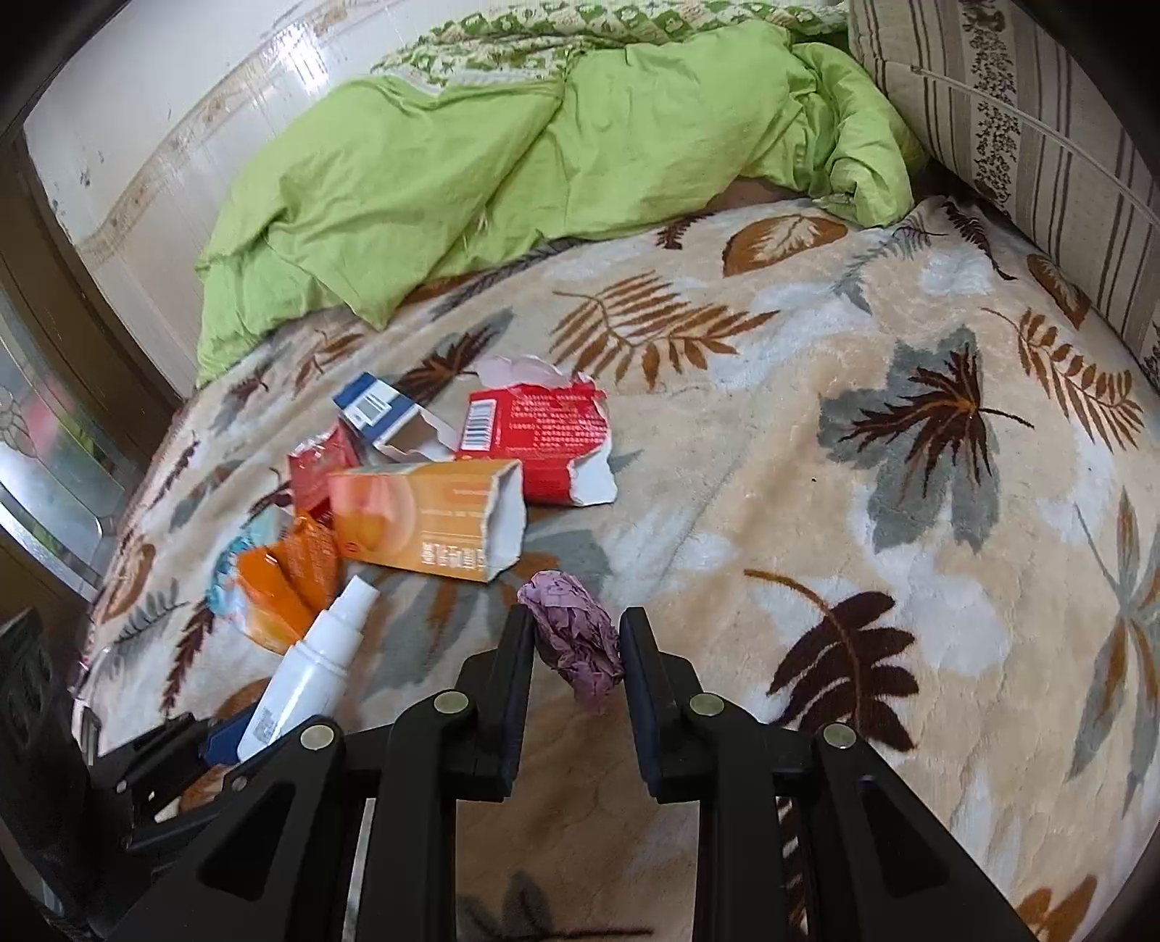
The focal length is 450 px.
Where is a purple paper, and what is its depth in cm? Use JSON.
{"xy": [578, 642], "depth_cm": 11.1}
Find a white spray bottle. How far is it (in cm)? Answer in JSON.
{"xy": [308, 682], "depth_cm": 13.5}
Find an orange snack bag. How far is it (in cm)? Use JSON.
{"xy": [308, 554], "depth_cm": 19.3}
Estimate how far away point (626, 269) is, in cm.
34.6
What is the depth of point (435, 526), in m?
0.19
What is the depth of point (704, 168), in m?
0.35
